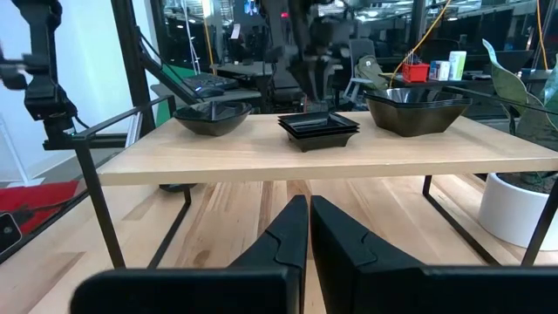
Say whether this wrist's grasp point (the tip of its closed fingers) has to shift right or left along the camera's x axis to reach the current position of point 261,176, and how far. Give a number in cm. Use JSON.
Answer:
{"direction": "left", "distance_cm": 2.7}

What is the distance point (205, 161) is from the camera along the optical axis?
0.251 meters

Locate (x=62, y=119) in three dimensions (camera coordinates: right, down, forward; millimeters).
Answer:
(-588, -103, 754)

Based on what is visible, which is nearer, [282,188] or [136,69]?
[282,188]

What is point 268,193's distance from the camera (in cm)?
50.9

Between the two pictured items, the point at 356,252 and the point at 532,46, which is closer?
the point at 356,252

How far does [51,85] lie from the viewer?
718mm

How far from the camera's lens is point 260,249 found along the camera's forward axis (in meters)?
0.065

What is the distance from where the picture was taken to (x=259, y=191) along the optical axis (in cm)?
51.7

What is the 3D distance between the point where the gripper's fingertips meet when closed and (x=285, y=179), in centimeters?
12.8

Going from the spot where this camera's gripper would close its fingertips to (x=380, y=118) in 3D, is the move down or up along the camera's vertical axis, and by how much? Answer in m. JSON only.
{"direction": "up", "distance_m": 0.064}

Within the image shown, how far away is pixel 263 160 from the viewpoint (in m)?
0.249

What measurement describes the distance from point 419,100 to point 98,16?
320.6 centimetres

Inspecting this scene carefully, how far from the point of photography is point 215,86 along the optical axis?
1.530 meters

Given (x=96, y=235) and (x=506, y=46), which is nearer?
(x=96, y=235)

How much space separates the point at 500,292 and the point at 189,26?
11.612 ft

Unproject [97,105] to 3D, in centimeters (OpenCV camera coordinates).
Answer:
(-178.8, -50.9, 273.5)

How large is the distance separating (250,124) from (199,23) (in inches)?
124.58

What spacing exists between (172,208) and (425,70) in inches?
127.16

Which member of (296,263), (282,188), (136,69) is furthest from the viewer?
(136,69)

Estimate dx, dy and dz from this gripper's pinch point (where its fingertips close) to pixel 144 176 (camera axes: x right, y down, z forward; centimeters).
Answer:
(-12.5, -0.3, 12.8)

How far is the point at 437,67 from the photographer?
2.942 metres

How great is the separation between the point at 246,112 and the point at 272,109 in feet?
1.348

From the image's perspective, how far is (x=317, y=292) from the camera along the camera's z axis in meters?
0.303

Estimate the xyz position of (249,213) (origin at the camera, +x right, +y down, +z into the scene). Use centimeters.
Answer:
(-4.9, 8.8, 45.2)

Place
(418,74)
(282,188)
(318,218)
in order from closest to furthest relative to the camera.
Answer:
(318,218)
(282,188)
(418,74)

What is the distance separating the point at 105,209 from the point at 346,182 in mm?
397
